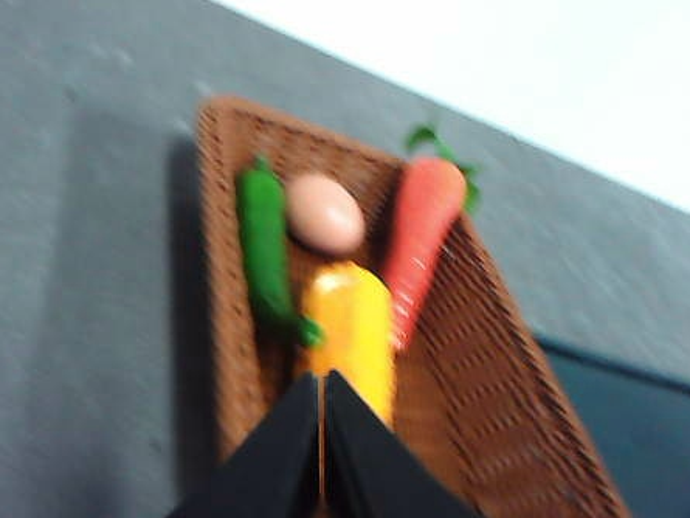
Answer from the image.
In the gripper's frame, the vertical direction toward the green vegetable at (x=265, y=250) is down.
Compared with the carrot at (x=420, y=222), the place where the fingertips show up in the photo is lower.
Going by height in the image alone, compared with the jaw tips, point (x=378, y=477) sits lower.
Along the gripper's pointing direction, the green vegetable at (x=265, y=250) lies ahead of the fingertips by 24.5 centimeters.
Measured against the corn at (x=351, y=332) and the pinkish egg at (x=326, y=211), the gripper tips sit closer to the corn.
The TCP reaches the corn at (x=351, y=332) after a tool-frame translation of 1.3 centimeters to the right, 9.4 centimeters down and 18.6 centimeters forward.
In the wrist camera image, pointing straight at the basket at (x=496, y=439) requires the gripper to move down.
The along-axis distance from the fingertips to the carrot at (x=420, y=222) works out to 30.6 centimeters.
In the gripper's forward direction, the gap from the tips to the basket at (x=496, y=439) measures 20.1 centimeters.
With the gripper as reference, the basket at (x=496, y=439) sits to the right.
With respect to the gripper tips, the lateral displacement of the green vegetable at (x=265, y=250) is 3.1 centimeters to the left.
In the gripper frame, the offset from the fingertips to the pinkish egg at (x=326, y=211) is 0.2 centimeters to the right, 7.3 centimeters down and 29.6 centimeters forward.
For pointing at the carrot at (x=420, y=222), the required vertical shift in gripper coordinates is down.
